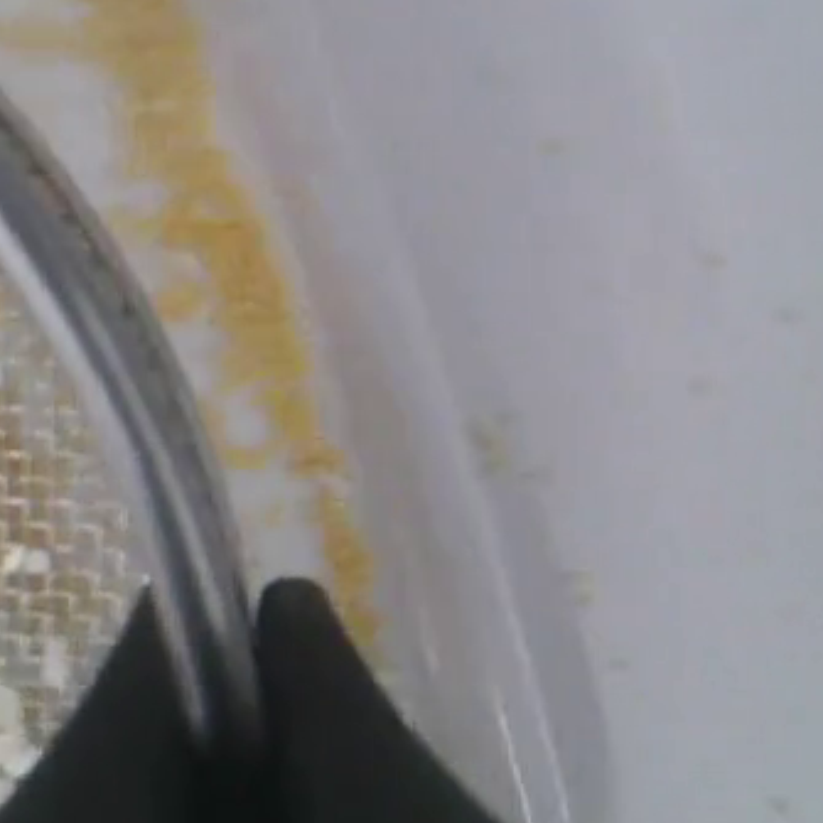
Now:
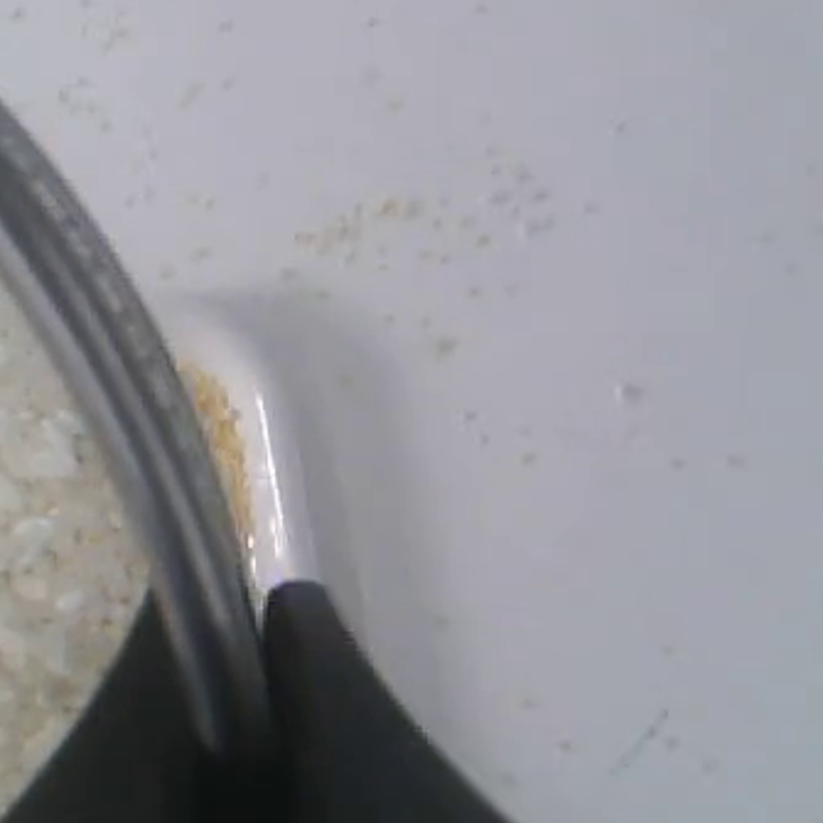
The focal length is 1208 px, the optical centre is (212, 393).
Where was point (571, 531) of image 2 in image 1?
out of view
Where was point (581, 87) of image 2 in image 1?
out of view
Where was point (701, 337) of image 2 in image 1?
out of view
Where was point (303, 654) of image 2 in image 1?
on the gripper
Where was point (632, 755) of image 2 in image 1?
out of view
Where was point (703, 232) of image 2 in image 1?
out of view
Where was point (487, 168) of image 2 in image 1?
out of view
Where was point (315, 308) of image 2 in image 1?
out of view
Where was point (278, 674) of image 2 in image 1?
on the gripper
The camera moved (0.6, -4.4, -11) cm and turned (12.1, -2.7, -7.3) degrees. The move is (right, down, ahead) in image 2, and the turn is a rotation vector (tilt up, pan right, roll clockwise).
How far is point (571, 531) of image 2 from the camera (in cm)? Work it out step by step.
Match in image 1: out of view, so can't triangulate
Estimated depth ≈ 26.1 cm
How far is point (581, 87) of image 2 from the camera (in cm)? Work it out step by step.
Match in image 1: out of view, so can't triangulate
Estimated depth ≈ 26.8 cm
